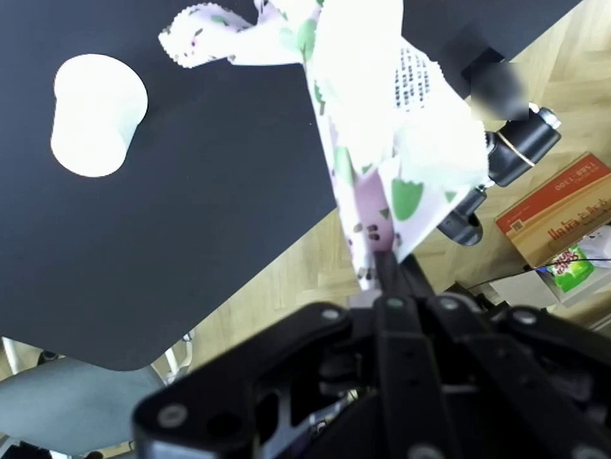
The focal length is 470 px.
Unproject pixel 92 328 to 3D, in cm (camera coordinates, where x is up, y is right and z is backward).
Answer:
(-15.5, -33.2, -73.4)

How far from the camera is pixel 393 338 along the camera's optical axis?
103 millimetres

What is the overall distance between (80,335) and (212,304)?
20.9 centimetres

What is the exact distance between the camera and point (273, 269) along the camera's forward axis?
179.2 cm

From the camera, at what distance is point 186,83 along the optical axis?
0.512 metres

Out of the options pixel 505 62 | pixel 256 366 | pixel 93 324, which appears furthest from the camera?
pixel 93 324

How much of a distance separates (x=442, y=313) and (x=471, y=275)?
6.638 feet

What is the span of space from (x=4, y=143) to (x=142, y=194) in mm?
153

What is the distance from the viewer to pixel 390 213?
160 mm

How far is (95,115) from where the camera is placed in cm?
41.9

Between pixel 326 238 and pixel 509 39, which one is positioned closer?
pixel 509 39

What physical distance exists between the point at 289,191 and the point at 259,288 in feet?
4.126

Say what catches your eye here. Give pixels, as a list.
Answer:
- cloth [373, 120]

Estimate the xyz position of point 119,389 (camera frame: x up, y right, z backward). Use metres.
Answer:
(-0.489, -0.568, -1.432)

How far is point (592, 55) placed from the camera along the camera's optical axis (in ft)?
4.611

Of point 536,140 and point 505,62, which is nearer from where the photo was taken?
point 536,140

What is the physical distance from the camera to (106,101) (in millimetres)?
446

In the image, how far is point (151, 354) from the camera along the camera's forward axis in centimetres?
80.3
